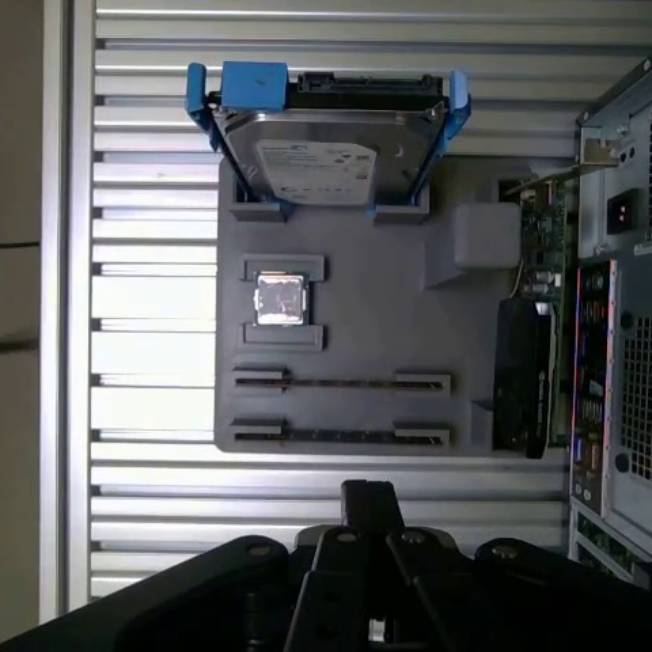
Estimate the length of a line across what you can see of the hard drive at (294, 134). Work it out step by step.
Real size ≈ 11.2 cm
Edges: (204, 130), (448, 141)
Size in pixels = √((448 − 204)² + (141 − 130)²) = 244 px
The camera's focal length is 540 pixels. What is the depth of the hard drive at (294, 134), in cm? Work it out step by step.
Distance = focal length × real size / size in pixels = 540 × 11.2 / 244 = 24.8 cm
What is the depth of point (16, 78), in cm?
120.3
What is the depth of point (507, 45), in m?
0.375
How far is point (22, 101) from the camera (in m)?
1.201
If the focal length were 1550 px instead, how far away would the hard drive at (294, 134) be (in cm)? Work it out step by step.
Distance = focal length × real size / size in pixels = 1550 × 11.2 / 244 = 71.1 cm
